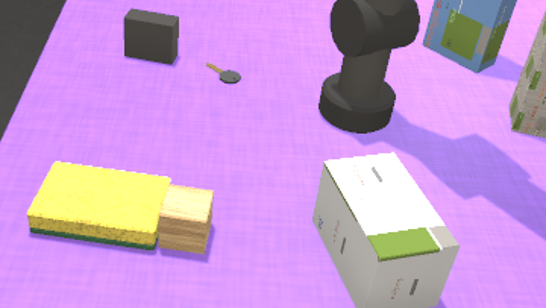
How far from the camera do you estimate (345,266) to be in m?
0.579

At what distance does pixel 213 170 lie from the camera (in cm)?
68.3

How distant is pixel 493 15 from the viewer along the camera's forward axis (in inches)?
33.10

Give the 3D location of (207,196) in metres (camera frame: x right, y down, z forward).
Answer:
(-0.059, 0.037, 0.592)

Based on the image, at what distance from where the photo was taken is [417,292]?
55.7 centimetres

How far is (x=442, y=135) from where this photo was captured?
2.540ft

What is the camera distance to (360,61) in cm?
72.0

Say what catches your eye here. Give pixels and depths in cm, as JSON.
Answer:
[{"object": "sponge", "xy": [99, 205], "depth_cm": 59.1}, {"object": "cube", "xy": [185, 219], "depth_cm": 56.9}, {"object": "box", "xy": [382, 235], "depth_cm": 53.2}]

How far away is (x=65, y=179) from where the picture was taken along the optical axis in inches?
24.09

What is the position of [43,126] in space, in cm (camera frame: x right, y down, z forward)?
(-24.8, -2.9, 70.8)

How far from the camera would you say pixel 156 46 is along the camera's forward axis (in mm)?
817
